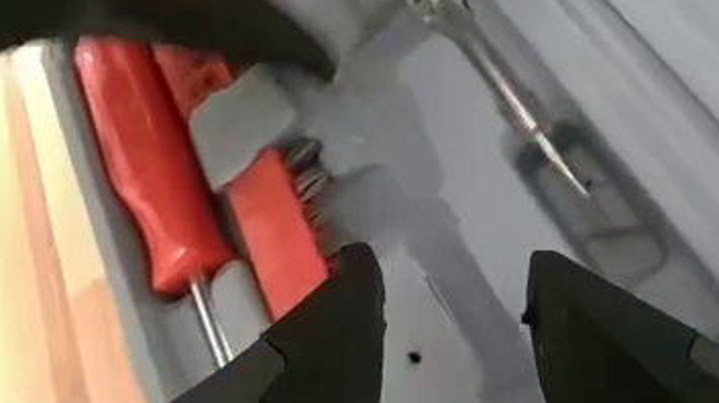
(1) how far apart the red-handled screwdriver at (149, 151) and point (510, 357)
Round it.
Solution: distance from the red-handled screwdriver at (149, 151) to point (510, 357) is roughly 0.10 m
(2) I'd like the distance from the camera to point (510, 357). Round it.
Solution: By my estimate, point (510, 357) is 0.13 m from the camera.
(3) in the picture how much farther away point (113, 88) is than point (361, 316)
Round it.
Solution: With point (361, 316) set to zero depth, point (113, 88) sits at 0.10 m.
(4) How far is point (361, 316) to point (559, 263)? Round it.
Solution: The straight-line distance between point (361, 316) and point (559, 263) is 0.03 m.
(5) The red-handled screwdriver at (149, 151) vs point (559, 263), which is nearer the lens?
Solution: Checking the red-handled screwdriver at (149, 151) against point (559, 263), the one with less depth is point (559, 263).
